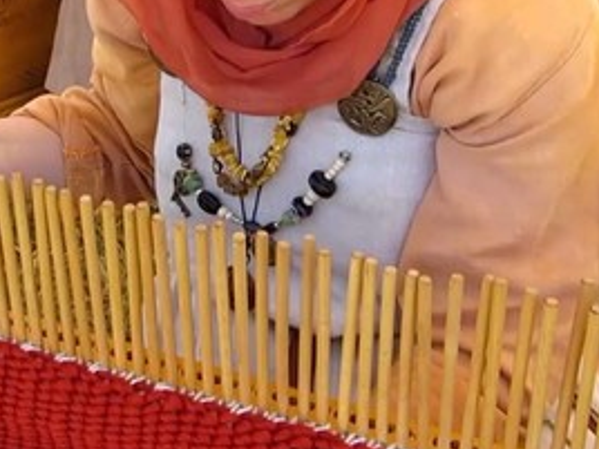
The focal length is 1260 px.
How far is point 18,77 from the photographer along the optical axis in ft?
9.70

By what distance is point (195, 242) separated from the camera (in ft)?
3.27

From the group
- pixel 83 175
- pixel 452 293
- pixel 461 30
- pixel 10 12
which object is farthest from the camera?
pixel 10 12

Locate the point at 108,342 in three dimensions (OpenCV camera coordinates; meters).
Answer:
(-0.16, 0.10, 1.08)

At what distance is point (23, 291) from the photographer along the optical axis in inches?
43.4

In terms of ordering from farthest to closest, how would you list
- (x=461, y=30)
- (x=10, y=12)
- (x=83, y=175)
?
(x=10, y=12), (x=83, y=175), (x=461, y=30)

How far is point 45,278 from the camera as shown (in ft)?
3.46

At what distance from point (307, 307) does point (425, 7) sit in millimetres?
422

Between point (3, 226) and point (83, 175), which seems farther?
point (83, 175)

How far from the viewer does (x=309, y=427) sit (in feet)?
3.36

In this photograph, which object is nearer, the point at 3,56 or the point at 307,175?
the point at 307,175

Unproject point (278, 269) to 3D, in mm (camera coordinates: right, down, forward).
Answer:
(-17, 34, 968)

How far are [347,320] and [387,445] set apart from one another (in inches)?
4.4

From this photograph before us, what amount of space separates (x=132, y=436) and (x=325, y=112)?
0.47m

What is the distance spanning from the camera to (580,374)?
941mm

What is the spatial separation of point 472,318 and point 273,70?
35 cm

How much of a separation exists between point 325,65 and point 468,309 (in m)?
0.31

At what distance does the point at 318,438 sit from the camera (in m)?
1.01

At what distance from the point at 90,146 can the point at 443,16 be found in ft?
1.68

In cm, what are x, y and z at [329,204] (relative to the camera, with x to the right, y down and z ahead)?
(3, -2, 142)

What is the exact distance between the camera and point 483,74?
49.5 inches

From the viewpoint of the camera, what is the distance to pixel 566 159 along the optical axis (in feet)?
4.21

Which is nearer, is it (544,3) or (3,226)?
(3,226)
